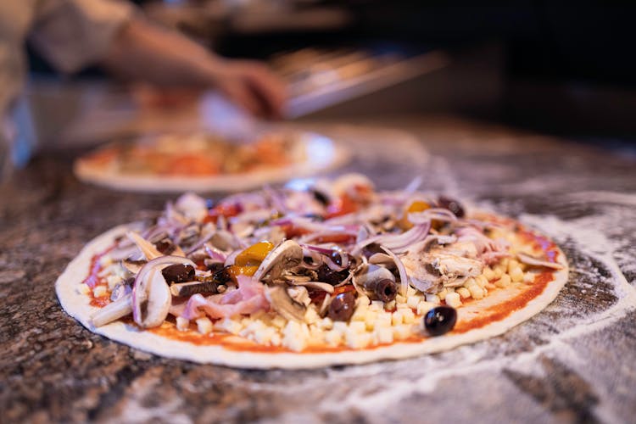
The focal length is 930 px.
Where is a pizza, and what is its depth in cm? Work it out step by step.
Pixel: (310, 276)
Endpoints: (56, 284), (565, 267)
Apparent size = sqrt((565 - 56)^2 + (284 - 267)^2) = 509 px
Actual size ≈ 30.0 cm
Depth = focal length * actual size / apparent size = 930 * 30.0 / 509 = 54.8 cm
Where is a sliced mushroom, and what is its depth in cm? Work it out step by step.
Pixel: (439, 269)
Endpoints: (405, 269), (482, 269)
Apparent size = 482 - 405 = 77 px
Actual size ≈ 4.5 cm
Depth = focal length * actual size / apparent size = 930 * 4.5 / 77 = 54.4 cm
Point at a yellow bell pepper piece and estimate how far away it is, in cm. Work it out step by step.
Pixel: (249, 259)
Endpoints: (230, 276), (270, 242)
Apparent size = sqrt((270 - 230)^2 + (276 - 242)^2) = 52 px
Actual size ≈ 3.1 cm
Depth = focal length * actual size / apparent size = 930 * 3.1 / 52 = 55.4 cm
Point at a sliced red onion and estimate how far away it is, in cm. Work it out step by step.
Pixel: (396, 238)
Endpoints: (352, 250), (429, 230)
Apparent size = sqrt((429 - 352)^2 + (250 - 230)^2) = 80 px
Actual size ≈ 4.9 cm
Depth = focal length * actual size / apparent size = 930 * 4.9 / 80 = 57.0 cm
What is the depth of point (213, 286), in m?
0.536
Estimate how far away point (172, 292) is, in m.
0.532
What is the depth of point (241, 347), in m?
0.494
